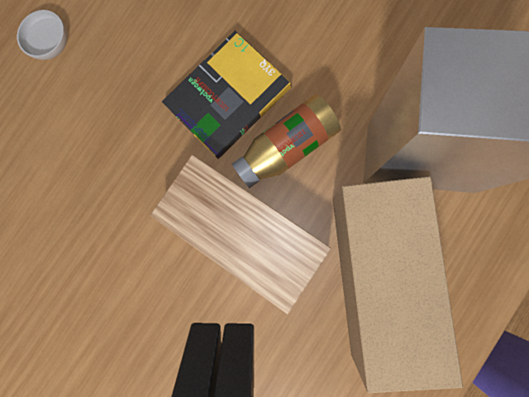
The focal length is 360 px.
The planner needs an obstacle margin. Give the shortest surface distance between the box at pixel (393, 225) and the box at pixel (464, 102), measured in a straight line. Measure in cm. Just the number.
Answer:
0.5
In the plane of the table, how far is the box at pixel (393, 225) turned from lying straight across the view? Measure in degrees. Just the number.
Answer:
85
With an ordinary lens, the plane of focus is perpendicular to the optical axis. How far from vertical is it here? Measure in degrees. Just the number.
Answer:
81
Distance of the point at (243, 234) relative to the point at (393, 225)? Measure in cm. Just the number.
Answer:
13.1
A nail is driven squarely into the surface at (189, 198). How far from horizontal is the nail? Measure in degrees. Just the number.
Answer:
90
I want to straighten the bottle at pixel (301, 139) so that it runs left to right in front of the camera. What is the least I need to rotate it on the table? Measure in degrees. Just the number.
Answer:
36
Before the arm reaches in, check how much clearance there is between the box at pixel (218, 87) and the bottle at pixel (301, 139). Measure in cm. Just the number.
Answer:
1.9
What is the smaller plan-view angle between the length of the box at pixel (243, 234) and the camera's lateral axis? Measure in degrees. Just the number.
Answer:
34
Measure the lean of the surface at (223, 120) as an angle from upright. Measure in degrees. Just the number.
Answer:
90
